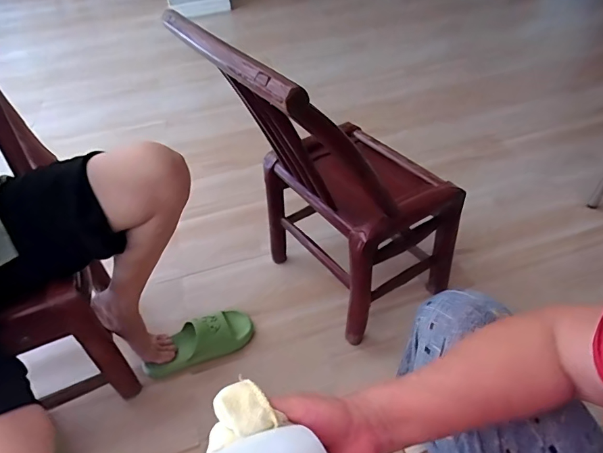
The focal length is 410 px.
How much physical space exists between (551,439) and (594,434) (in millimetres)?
44

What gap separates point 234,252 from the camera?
1161 millimetres

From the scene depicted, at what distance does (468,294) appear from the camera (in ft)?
1.529

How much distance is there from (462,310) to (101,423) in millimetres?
757

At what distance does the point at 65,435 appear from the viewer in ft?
2.635

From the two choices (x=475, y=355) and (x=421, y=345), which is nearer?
(x=475, y=355)

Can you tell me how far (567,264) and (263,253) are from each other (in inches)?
31.17

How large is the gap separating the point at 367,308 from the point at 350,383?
16.1 cm

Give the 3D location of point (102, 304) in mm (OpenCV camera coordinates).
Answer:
(-412, 162, 849)

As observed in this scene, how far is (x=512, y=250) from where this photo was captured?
106.2cm

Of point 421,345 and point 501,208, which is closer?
point 421,345

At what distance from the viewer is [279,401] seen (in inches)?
14.14

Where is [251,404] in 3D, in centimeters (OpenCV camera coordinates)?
(-4.2, 14.9, 34.2)

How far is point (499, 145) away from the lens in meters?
1.424

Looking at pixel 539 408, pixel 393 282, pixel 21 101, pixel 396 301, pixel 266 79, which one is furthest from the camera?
pixel 21 101

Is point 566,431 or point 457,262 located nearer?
point 566,431

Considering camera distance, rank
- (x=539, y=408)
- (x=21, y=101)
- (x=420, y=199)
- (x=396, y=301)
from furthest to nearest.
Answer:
(x=21, y=101) > (x=396, y=301) > (x=420, y=199) > (x=539, y=408)

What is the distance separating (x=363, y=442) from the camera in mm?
361

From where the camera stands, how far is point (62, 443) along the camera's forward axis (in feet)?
2.578

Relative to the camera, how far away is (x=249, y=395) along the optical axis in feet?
1.137

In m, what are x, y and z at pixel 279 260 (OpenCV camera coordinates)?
(-0.061, 0.094, 1.128)

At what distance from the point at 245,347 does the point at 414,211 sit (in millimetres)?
479

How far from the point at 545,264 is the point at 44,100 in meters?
2.296
